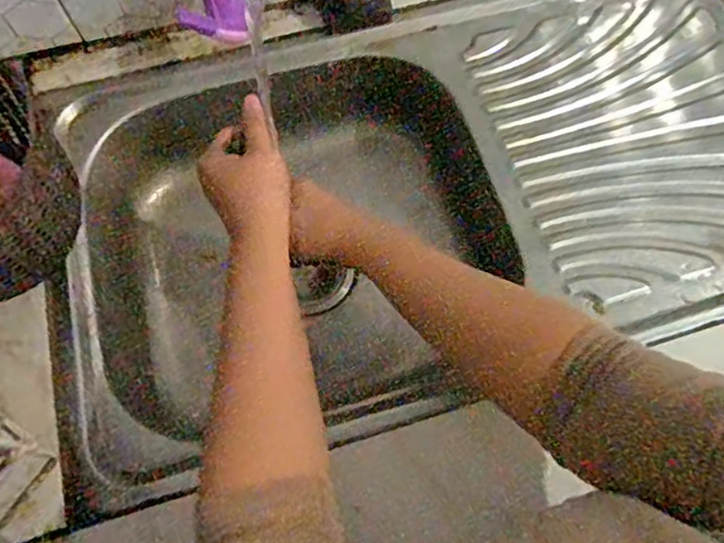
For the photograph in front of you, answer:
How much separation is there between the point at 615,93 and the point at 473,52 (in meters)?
0.159

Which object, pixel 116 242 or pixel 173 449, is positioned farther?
pixel 116 242

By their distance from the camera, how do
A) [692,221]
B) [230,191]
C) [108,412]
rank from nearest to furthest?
[230,191], [108,412], [692,221]

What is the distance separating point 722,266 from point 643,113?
182 mm

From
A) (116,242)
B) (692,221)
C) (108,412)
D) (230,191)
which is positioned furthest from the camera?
(116,242)

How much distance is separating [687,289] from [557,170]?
0.514ft

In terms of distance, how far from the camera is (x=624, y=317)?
52.9 cm

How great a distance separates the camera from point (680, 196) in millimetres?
578

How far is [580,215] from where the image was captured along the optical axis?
1.853 feet

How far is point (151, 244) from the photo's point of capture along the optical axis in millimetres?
641

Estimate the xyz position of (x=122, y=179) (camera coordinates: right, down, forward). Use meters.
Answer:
(-0.241, -0.095, 0.628)

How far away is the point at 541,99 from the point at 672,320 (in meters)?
0.251

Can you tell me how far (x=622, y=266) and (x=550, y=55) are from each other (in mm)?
246

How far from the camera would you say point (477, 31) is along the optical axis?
0.627 metres

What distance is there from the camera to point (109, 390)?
52.3cm

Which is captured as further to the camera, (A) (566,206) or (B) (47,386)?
(A) (566,206)

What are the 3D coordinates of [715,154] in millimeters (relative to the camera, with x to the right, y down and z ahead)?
(350, -117, 597)

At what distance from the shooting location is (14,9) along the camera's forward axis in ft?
1.831

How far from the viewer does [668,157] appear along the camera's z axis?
0.604 metres

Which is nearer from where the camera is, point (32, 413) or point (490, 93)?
point (32, 413)

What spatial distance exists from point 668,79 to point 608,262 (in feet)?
0.783

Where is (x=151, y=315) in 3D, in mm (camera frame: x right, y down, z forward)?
(-210, 42, 634)

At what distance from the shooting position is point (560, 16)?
25.41 inches
